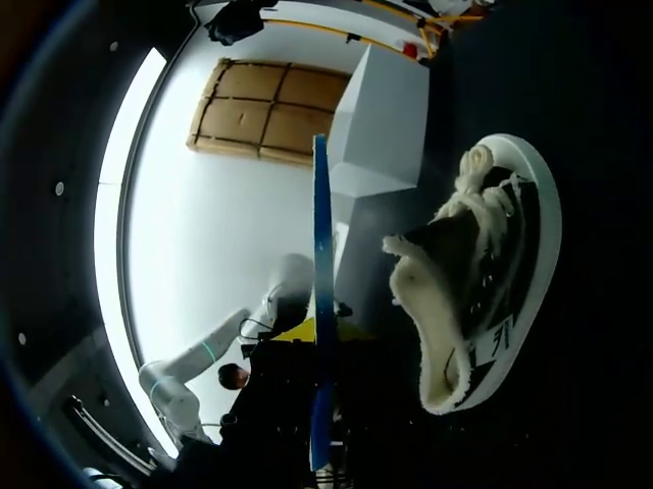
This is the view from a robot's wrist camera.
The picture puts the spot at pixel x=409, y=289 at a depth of 16.8 cm.
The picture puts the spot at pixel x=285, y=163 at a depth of 138.8 cm.
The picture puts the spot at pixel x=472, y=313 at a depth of 9.8 cm.
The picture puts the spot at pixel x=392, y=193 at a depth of 44.8 cm.
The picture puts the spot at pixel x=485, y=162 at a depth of 12.0 cm.
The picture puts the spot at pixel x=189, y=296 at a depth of 145.6 cm.
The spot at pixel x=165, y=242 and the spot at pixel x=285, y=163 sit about 113.3 cm from each other.
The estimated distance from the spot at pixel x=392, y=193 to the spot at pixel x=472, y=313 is 38.4 cm.
